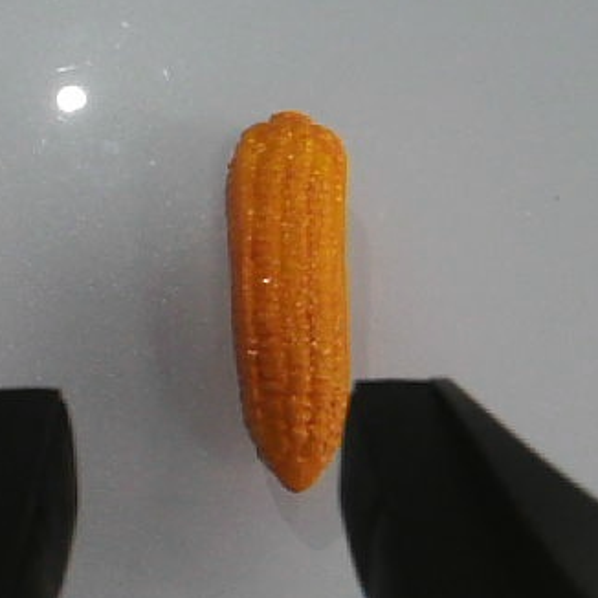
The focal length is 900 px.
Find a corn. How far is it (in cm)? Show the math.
Pixel: (288, 171)
Edges: (285, 112), (292, 490)
Size in pixels = √((292 - 285)² + (490 - 112)²) = 378 px
True size ≈ 13.7 cm
Distance = focal length · true size / size in pixels = 900 · 13.7 / 378 = 32.6 cm
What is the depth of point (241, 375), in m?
0.314
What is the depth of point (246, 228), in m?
0.325
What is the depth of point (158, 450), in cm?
33.7
